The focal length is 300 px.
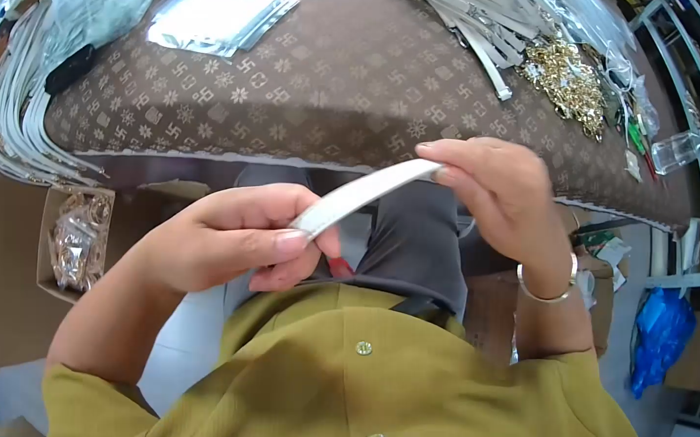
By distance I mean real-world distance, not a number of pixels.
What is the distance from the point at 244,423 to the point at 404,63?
1.346ft

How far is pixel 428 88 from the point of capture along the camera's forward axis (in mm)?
347

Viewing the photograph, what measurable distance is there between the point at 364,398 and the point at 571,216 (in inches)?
38.47

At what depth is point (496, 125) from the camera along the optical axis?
35.3 cm

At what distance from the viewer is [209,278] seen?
0.14m

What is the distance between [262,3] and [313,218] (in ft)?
1.22

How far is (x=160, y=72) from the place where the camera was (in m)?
0.31

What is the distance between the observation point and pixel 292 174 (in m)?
0.46

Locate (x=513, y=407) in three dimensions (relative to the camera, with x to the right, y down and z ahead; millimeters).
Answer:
(129, 142, 172)

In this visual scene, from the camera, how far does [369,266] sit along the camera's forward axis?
1.644 ft

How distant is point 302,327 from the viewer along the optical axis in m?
0.25

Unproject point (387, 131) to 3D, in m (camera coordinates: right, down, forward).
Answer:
(0.045, -0.102, 0.343)

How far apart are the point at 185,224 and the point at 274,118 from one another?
0.719 ft

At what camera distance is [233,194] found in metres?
0.15

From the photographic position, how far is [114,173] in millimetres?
1413

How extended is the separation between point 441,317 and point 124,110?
0.54 meters

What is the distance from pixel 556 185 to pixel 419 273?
0.26 meters

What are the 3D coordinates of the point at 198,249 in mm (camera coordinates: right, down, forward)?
(-75, 16, 136)
